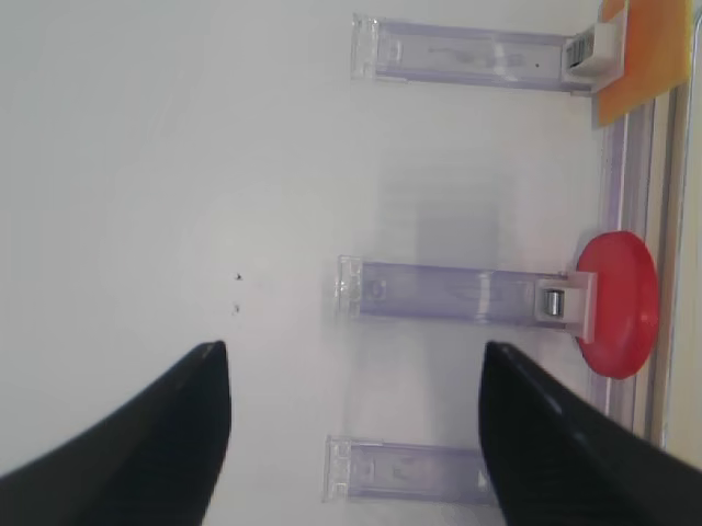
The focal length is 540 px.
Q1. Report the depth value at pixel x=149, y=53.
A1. 34.2 cm

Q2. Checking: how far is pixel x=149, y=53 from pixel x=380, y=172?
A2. 16.4 cm

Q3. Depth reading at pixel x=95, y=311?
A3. 33.9 cm

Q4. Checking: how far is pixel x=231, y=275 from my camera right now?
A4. 34.0 cm

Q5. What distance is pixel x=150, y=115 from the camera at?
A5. 34.2 cm

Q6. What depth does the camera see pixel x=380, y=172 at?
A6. 34.2 cm

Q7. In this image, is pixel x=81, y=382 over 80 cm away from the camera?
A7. No

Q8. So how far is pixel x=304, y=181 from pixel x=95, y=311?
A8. 15.4 cm

